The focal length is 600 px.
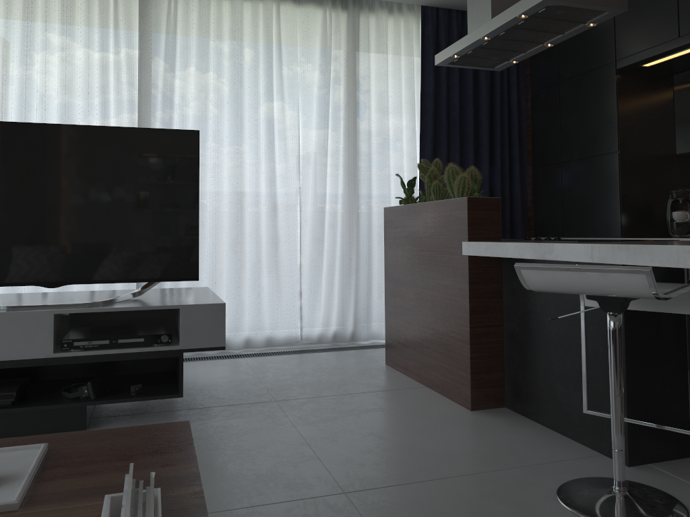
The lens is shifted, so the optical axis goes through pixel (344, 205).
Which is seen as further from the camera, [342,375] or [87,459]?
[342,375]

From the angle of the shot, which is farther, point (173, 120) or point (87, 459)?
point (173, 120)

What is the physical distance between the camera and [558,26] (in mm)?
3068

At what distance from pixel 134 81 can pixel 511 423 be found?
312 cm

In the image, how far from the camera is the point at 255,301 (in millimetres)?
4143

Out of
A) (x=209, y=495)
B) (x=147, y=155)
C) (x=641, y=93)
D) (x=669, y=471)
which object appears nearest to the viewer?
(x=209, y=495)

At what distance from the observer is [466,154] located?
15.3ft

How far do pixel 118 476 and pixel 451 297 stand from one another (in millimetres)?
1968

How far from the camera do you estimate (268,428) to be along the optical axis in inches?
96.6

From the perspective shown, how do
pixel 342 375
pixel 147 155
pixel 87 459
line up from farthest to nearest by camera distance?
pixel 342 375
pixel 147 155
pixel 87 459

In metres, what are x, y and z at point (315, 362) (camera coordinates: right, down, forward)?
(-0.18, 0.98, 3.72)

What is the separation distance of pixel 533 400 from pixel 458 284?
1.95ft

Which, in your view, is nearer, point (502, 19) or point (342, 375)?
point (502, 19)

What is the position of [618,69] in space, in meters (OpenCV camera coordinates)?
(1.80, -0.89, 3.91)

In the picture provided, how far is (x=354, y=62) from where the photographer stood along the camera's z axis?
174 inches

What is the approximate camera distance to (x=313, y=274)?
4285 millimetres

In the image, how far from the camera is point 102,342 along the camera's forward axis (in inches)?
95.5

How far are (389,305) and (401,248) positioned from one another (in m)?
0.39

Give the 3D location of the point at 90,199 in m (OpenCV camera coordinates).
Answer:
(-1.12, -0.03, 2.63)

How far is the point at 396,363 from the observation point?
349 centimetres

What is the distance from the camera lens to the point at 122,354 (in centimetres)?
245

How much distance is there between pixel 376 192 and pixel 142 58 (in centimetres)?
190

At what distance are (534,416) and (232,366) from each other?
185cm
